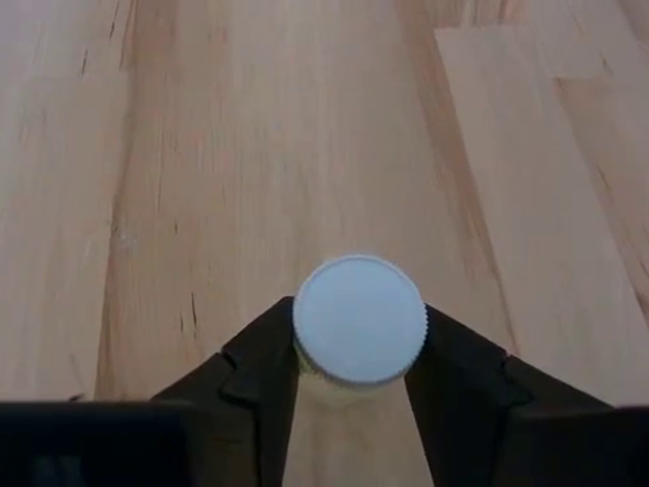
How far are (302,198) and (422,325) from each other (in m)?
0.092

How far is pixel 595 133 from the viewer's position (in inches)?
7.22

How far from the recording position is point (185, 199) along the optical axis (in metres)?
0.164

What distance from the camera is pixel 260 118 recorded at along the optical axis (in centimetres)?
18.1

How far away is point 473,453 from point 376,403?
0.073 meters

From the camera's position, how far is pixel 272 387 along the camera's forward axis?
7.1 centimetres

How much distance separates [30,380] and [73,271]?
38 mm

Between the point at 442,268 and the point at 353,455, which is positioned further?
the point at 442,268

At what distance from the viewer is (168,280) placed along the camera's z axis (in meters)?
0.152

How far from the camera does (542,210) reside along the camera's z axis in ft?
0.551

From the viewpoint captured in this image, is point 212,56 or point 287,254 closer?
point 287,254

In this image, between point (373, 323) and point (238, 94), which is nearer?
point (373, 323)

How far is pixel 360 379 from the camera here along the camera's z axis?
81 mm

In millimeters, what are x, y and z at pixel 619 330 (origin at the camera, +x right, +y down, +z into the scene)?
(101, 30, 150)

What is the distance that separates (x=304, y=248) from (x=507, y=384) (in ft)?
0.332

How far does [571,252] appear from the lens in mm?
161

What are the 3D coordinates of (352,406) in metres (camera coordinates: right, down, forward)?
(0.009, 0.051, 0.137)

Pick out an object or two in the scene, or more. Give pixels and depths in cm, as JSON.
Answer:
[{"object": "white-capped medicine bottle", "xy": [360, 322], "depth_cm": 8.4}]
